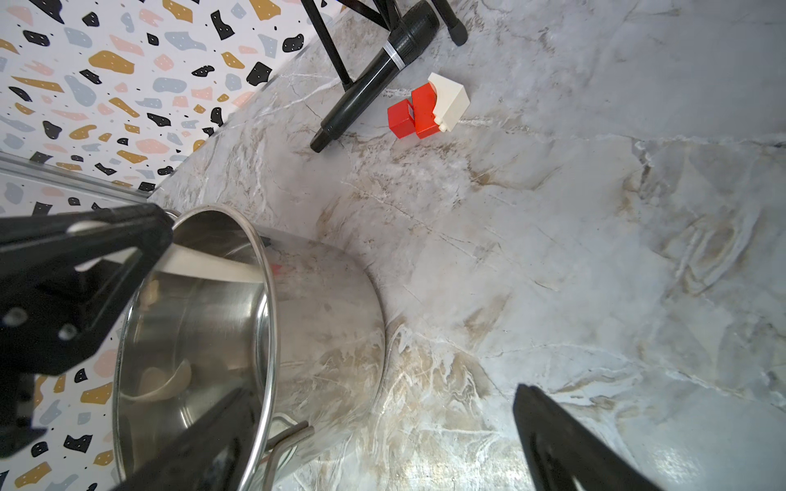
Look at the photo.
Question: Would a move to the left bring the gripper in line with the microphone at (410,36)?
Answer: no

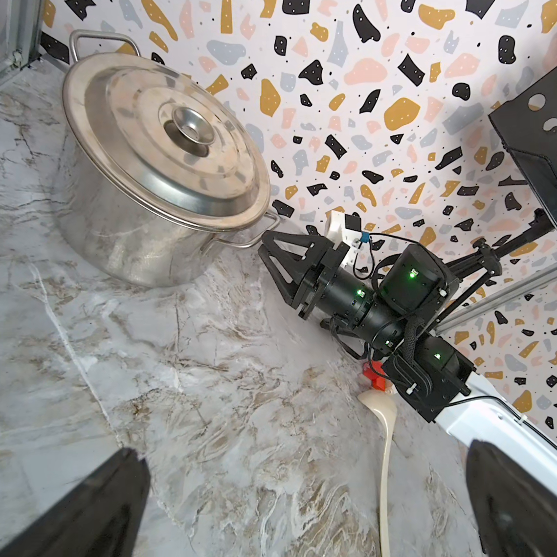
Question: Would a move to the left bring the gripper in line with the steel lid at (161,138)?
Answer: yes

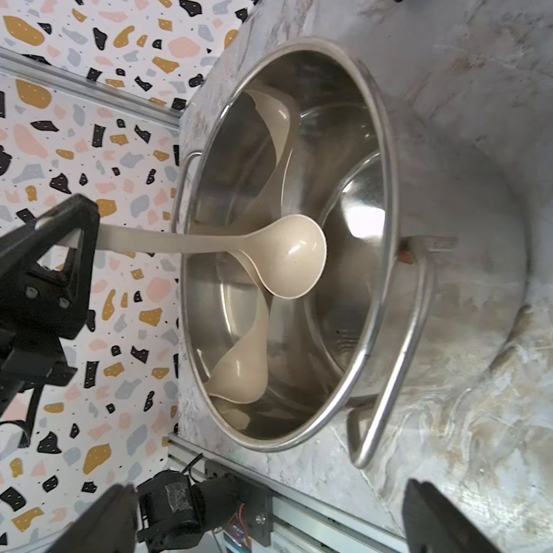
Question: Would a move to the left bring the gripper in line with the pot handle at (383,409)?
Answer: no

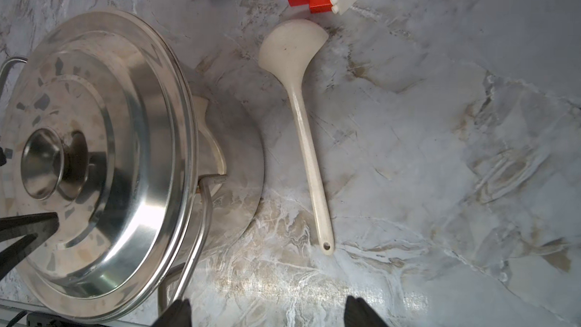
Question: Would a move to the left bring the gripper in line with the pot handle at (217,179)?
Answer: yes

